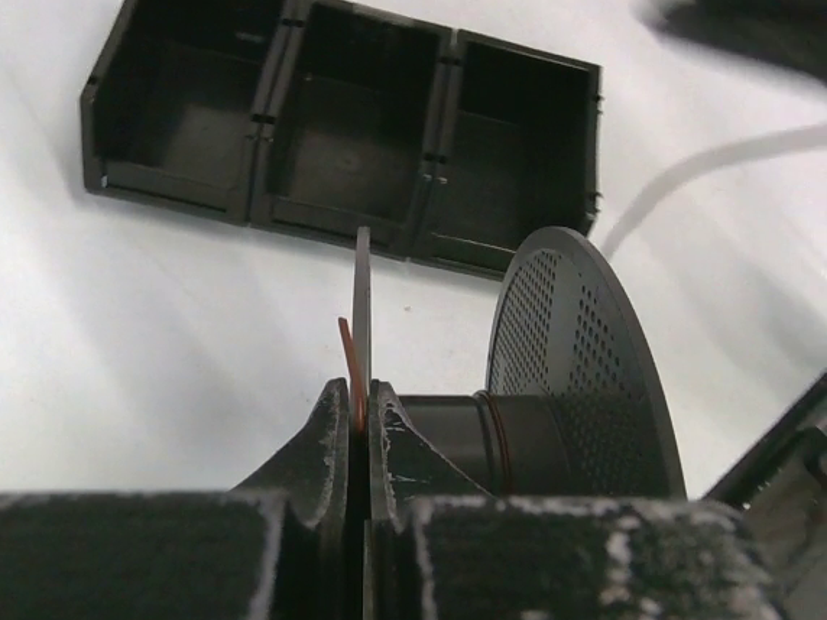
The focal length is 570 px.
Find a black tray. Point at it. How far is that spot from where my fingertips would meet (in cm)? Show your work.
Where the fingertips would meet: at (362, 392), depth ≈ 14.9 cm
Black tray: at (308, 114), depth ≈ 48.4 cm
Forward = object depth - fingertip depth = 48.4 - 14.9 = 33.5 cm
Right of the fingertips ≈ -5.0 cm
Down from the fingertips ≈ -19.8 cm
Distance = √(forward² + right² + down²) = √(33.5² + (-5.0)² + (-19.8)²) = 39.2 cm
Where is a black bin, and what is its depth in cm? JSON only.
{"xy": [177, 96], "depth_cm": 47.3}
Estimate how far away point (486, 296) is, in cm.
45.6
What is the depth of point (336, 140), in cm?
48.0
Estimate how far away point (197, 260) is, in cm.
43.2
